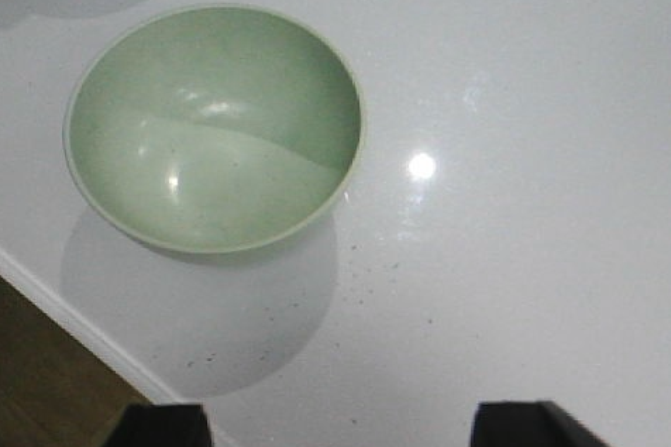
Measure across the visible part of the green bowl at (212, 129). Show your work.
Actual span ≈ 12.9 cm
Edges: (65, 129), (360, 129)
Apparent span = 360 − 65 = 295 px
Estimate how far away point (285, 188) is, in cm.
35.2
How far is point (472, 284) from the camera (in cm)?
35.2
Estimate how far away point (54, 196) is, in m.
0.365
